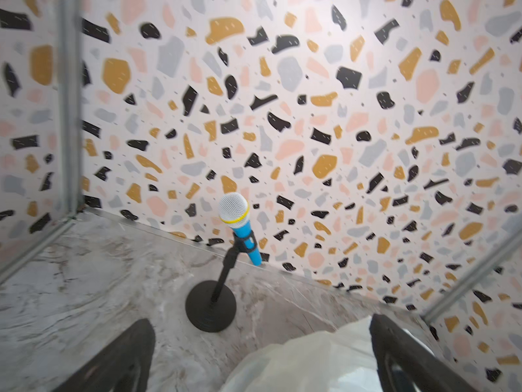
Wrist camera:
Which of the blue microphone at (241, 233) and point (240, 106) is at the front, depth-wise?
The blue microphone at (241, 233)
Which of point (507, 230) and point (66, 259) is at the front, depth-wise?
Point (66, 259)
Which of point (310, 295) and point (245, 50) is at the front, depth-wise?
Point (245, 50)
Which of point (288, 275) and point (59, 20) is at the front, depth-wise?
Point (59, 20)
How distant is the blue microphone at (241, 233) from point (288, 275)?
35.4 cm
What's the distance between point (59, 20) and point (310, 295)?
79.2 cm
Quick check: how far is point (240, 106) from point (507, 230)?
84.9 cm
